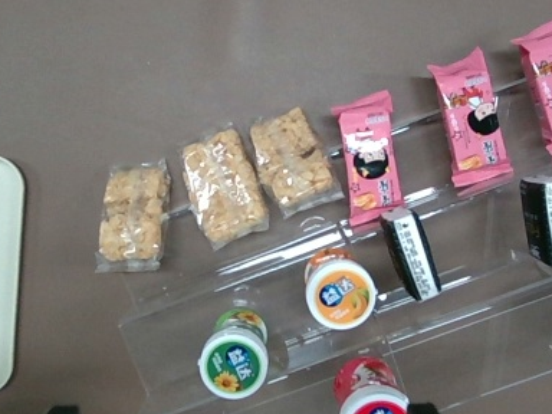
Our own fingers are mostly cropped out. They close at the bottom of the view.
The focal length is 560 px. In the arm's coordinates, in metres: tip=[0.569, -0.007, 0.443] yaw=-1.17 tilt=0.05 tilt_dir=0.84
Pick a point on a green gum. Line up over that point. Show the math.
Green gum: at (235, 355)
Where the gripper would land: (286, 235)
Gap right in the picture: about -0.039 m
Gap up in the picture: about -0.079 m
Picture right, in the arm's axes = (cos(yaw), sin(yaw)) = (cos(-1.17), sin(-1.17)) = (0.390, -0.921)
Picture up, in the arm's axes = (-sin(yaw), cos(yaw)) = (0.921, 0.390)
Move = gap right * picture right + gap up * picture up = -0.039 * (0.390, -0.921) + (-0.079) * (0.921, 0.390) = (-0.088, 0.005) m
Goal = tip + move = (0.569, -0.007) + (-0.088, 0.005) = (0.481, -0.002) m
Distance to move = sqrt((-0.088)^2 + 0.005^2) = 0.088 m
Lined up before moving (within 0.02 m)? 0.088 >= 0.02, so no
